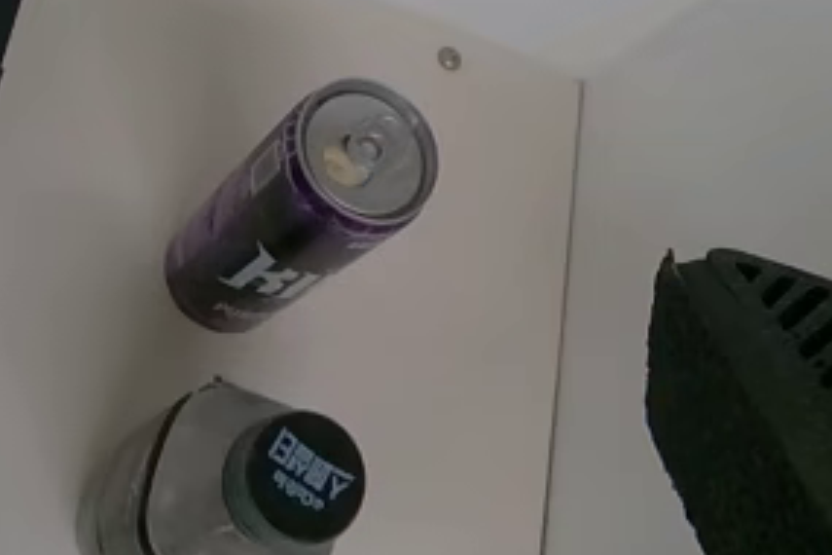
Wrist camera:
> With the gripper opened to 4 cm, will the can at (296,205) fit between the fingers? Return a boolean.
False
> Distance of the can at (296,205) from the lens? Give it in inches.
15
